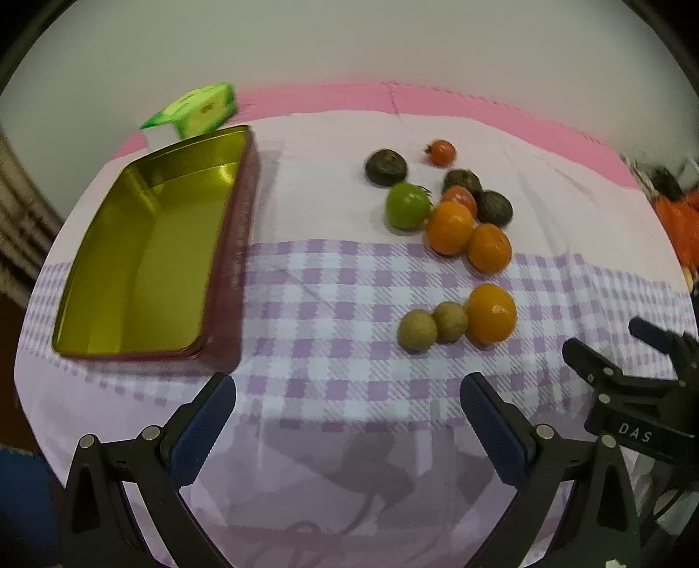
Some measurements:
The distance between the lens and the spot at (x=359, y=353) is 7 inches.
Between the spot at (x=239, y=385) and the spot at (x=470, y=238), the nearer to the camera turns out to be the spot at (x=239, y=385).
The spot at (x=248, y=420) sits 6 inches from the camera.
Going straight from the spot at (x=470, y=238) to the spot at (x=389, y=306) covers 3 inches.
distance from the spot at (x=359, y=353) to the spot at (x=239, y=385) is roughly 3 inches
